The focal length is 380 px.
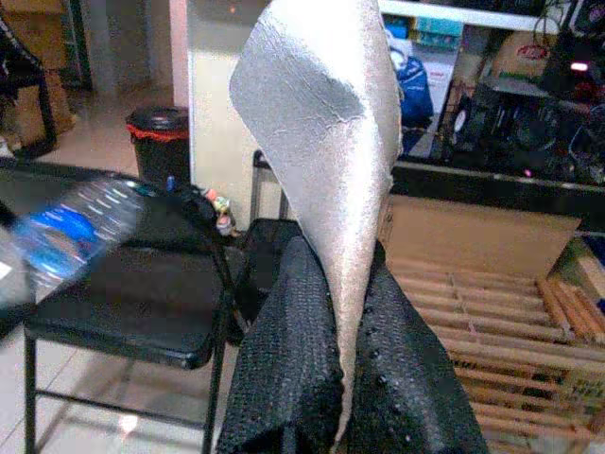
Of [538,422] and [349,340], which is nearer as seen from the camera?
[349,340]

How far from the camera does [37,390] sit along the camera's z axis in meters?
0.83

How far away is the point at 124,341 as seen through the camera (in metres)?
0.73

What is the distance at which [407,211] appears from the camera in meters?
0.89

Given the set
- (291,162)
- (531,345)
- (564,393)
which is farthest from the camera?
(564,393)

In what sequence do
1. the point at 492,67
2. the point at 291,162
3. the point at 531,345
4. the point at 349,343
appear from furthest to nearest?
the point at 492,67 → the point at 531,345 → the point at 291,162 → the point at 349,343

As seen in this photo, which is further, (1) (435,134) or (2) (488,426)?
(1) (435,134)

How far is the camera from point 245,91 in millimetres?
93

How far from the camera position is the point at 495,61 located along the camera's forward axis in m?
1.16

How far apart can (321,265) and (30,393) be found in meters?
1.02

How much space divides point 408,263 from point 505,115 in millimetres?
481

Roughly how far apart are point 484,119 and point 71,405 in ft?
4.12

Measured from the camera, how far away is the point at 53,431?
0.93 m

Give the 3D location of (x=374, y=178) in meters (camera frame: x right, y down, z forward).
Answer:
(0.014, -0.008, 0.072)

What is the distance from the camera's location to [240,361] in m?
0.06

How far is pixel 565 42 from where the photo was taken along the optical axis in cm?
95.4

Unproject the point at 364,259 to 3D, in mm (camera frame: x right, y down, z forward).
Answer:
(11, 7, 68)

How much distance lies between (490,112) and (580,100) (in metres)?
0.29

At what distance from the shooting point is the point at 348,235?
0.228 ft

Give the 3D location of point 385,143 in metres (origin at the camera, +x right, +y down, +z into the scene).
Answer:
(0.016, -0.015, 0.075)

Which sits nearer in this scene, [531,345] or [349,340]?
[349,340]

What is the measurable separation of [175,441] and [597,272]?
1102 mm
